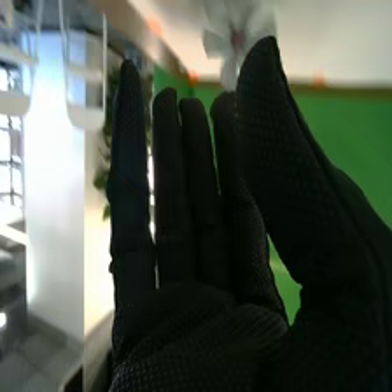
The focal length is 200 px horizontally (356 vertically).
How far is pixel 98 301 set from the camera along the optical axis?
9.466 ft

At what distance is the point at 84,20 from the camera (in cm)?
243.4

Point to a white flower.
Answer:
(212, 44)

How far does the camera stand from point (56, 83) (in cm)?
254.2

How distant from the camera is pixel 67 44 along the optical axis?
7.654ft

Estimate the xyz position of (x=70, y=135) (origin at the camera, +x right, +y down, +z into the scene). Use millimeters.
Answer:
(-1646, -430, 2543)

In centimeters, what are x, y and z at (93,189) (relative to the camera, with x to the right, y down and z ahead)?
(-142.0, -3.6, 268.1)

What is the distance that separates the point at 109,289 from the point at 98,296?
7.33 inches

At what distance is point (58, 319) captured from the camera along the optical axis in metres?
2.76

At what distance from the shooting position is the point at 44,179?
8.725ft

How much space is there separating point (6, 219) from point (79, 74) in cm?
219.7

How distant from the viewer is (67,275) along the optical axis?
268.4 centimetres

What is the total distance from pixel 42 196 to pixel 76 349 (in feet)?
4.16

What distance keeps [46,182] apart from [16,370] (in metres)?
1.36

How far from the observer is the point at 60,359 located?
103.51 inches
